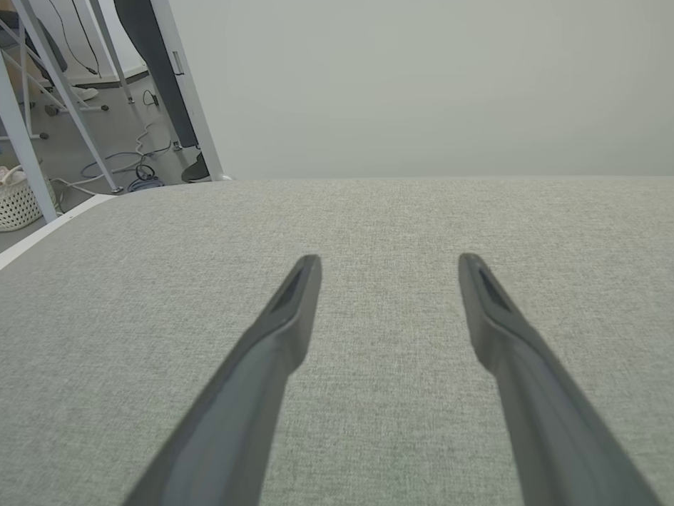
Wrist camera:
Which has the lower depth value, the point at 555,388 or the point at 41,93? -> the point at 555,388
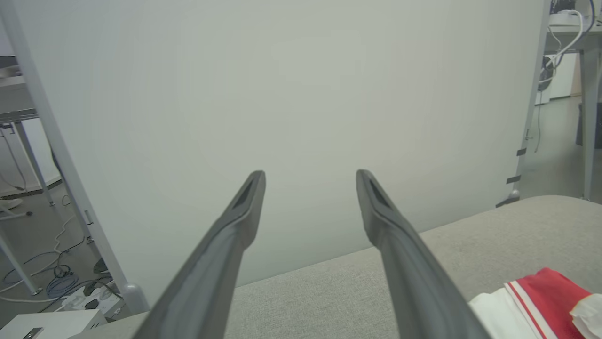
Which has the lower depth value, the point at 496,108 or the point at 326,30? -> the point at 326,30
